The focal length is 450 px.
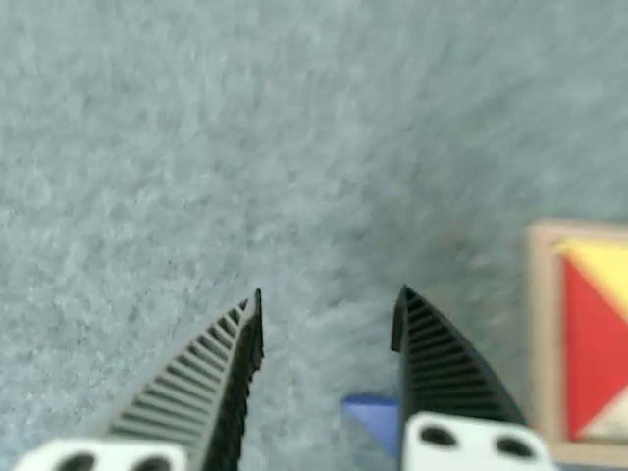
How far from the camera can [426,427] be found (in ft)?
0.243

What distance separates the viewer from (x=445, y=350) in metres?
0.096

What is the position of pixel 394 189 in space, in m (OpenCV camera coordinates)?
(0.049, -0.022, 0.239)

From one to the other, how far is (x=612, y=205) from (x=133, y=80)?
0.861ft

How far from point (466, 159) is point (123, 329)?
198 millimetres

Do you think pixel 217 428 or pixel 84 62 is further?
pixel 84 62

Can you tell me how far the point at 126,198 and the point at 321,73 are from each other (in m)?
0.123

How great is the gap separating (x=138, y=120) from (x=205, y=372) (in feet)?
0.583

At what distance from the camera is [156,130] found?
0.232 meters

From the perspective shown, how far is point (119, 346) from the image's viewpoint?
0.701 feet

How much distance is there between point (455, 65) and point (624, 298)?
5.75 inches

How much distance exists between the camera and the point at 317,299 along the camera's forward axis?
0.735 ft

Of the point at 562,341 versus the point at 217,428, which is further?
the point at 562,341

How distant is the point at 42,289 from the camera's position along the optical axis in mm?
216

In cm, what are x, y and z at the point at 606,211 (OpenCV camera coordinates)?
(16.2, -1.1, 23.9)

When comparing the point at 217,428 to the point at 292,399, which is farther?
the point at 292,399

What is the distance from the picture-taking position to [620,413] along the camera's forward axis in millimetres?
210

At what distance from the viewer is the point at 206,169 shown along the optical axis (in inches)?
9.11

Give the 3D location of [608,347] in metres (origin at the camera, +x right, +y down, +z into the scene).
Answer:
(0.147, 0.056, 0.214)

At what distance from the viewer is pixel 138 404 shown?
84 millimetres

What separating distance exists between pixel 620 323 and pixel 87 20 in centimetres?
31.0
